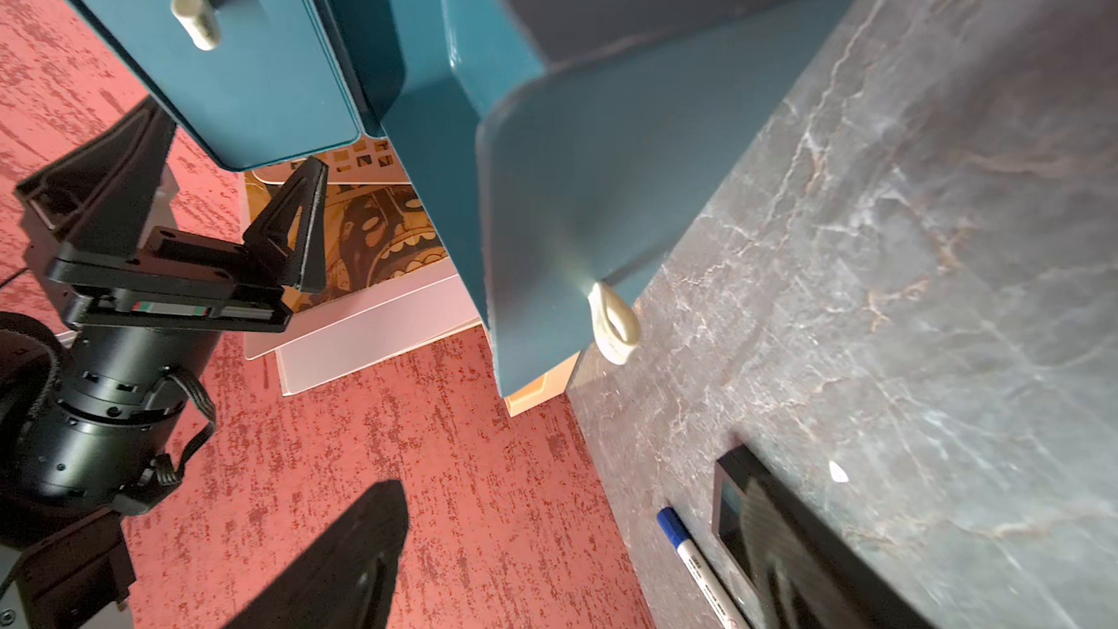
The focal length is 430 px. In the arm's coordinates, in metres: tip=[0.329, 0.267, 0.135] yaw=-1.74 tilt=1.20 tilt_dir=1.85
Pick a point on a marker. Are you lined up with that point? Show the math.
Marker: pixel (729, 616)
Spot straight below the gripper: (952, 311)
Gap right in the image: about 0.054 m (as if seen from straight overhead; perspective puts the point's pixel left of the landing spot)
Gap up in the image: about -0.294 m
Image right, in the arm's axes = (cos(yaw), sin(yaw)) = (cos(-1.74), sin(-1.74)) = (-0.168, -0.986)
Image up, in the arm's axes = (-sin(yaw), cos(yaw)) = (0.986, -0.168)
Move = gap right * image right + gap up * image up = 0.054 * (-0.168, -0.986) + (-0.294) * (0.986, -0.168) = (-0.299, -0.004) m
Goal = tip + move = (0.329, 0.267) + (-0.299, -0.004) = (0.030, 0.263) m
Distance to move = sqrt((-0.299)^2 + (-0.004)^2) = 0.299 m
Lined up (within 0.02 m)? 0.299 >= 0.02, so no
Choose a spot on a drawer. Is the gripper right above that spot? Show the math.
Drawer: pixel (256, 95)
Spot straight below the gripper: (952, 311)
Gap right in the image: about -0.215 m
Gap up in the image: about -0.005 m (as if seen from straight overhead; perspective puts the point's pixel above the landing spot)
Image right, in the arm's axes = (cos(yaw), sin(yaw)) = (cos(-1.74), sin(-1.74)) = (-0.168, -0.986)
Image up, in the arm's axes = (-sin(yaw), cos(yaw)) = (0.986, -0.168)
Move = gap right * image right + gap up * image up = -0.215 * (-0.168, -0.986) + (-0.005) * (0.986, -0.168) = (0.031, 0.213) m
Goal = tip + move = (0.329, 0.267) + (0.031, 0.213) = (0.360, 0.480) m
Distance to move = sqrt(0.031^2 + 0.213^2) = 0.215 m
Lined up (within 0.02 m)? 0.215 >= 0.02, so no
